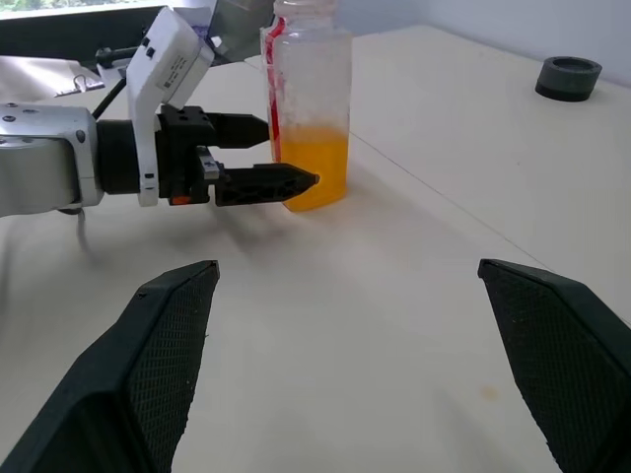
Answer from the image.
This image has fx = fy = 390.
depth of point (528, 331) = 8 cm.
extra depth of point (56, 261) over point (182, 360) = 20 cm.
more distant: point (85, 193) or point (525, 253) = Point (525, 253).
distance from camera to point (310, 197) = 32 cm.
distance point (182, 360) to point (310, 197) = 25 cm.
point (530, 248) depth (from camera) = 29 cm.
